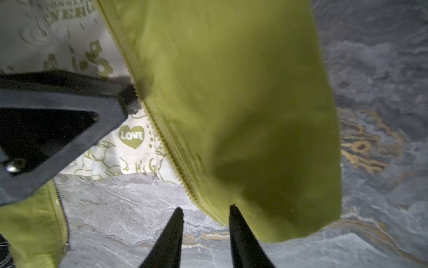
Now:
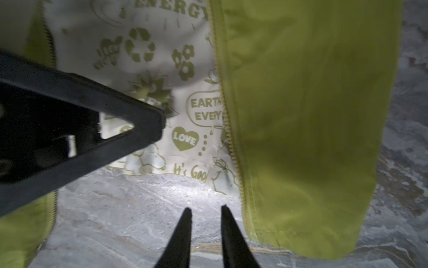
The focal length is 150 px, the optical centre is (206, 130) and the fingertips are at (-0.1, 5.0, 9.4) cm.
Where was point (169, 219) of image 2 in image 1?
[134, 216]
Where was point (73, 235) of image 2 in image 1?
[81, 237]
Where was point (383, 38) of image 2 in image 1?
out of view
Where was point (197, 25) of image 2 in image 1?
[97, 17]
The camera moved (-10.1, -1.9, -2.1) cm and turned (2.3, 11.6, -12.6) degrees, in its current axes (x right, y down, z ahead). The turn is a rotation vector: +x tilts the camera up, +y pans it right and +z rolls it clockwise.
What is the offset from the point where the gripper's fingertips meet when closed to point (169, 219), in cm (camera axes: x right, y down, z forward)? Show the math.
In image 1: (134, 216)
Lens distortion: small
Corrected for the turn = (134, 216) rotated by (-2.3, -11.6, 12.6) degrees = (68, 213)
Shift in x = 68 − 169 = -101 px
Pixels from centre = 68 − 206 = -138 px
Depth = (focal length × move right − pixels from centre × move ahead) / shift = (150 × (-10.1) − (-138) × (-2.1)) / (-101) = (-1515 − 289.8) / (-101) = -1804.8 / (-101) = 17.9 cm
Right of the camera ≈ -4.4 cm
Down from the camera ≈ 10.0 cm
Offset = (right, down, depth) − fingertips = (-4.4, 10.0, 17.9) − (-0.1, 5.0, 9.4) = (-4.3, 5.0, 8.5) cm
Between the fingers? no
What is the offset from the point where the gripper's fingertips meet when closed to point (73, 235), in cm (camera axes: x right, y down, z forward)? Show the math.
In image 1: (81, 237)
Lens distortion: small
Corrected for the turn = (81, 237) rotated by (-2.3, -11.6, 12.6) degrees = (-18, 233)
Shift in x = -18 − 73 = -91 px
Pixels from centre = -18 − 206 = -224 px
Depth = (focal length × move right − pixels from centre × move ahead) / shift = (150 × (-10.1) − (-224) × (-2.1)) / (-91) = (-1515 − 470.4) / (-91) = -1985.4 / (-91) = 21.8 cm
Right of the camera ≈ -19.4 cm
Down from the camera ≈ 14.3 cm
Offset = (right, down, depth) − fingertips = (-19.4, 14.3, 21.8) − (-0.1, 5.0, 9.4) = (-19.3, 9.3, 12.4) cm
Between the fingers? no
